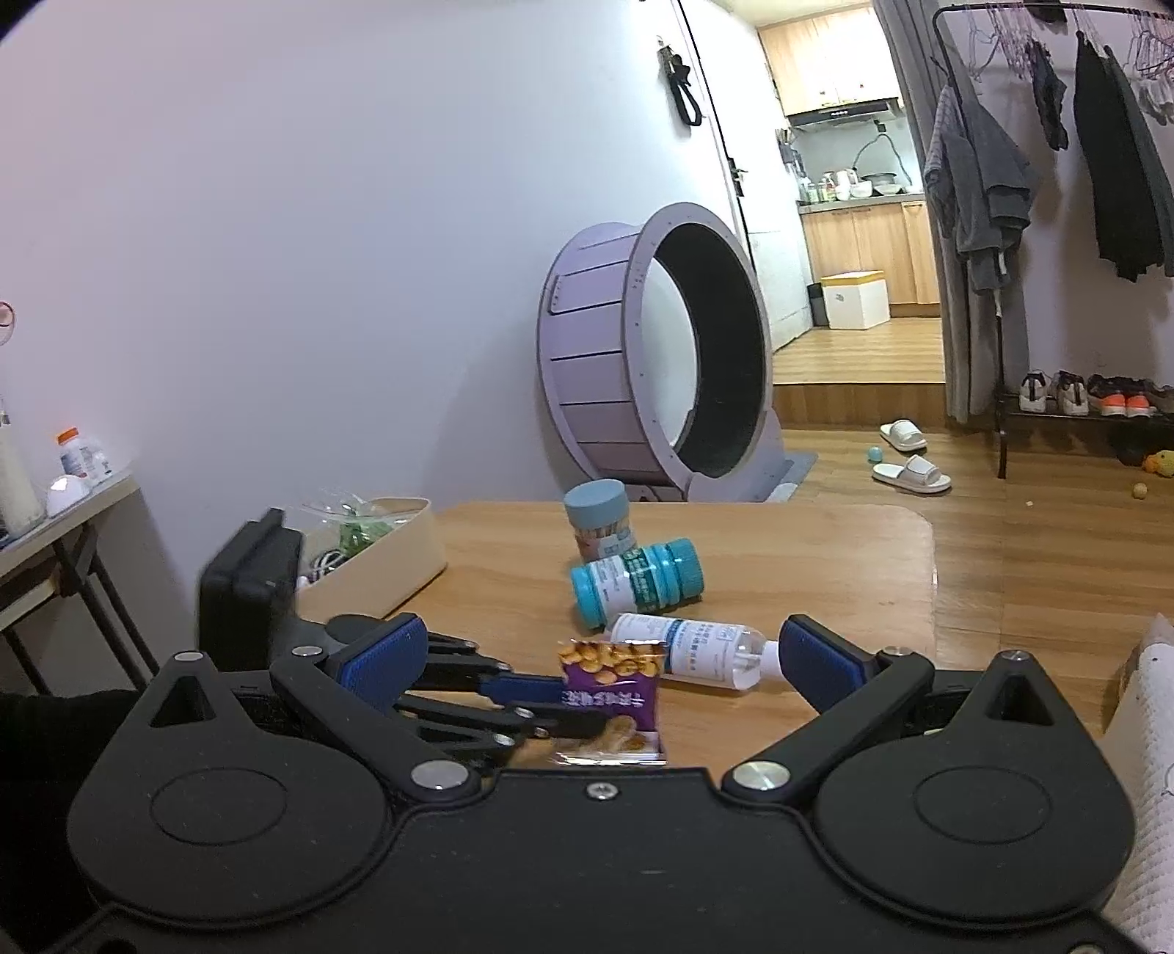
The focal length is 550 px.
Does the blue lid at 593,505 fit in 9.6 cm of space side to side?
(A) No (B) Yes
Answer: (B) Yes
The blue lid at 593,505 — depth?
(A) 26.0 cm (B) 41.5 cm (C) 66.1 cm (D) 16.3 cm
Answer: (B) 41.5 cm
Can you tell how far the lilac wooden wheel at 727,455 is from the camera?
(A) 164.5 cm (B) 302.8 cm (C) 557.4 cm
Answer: (A) 164.5 cm
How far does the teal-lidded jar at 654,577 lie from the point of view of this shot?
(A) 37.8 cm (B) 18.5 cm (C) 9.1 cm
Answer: (A) 37.8 cm
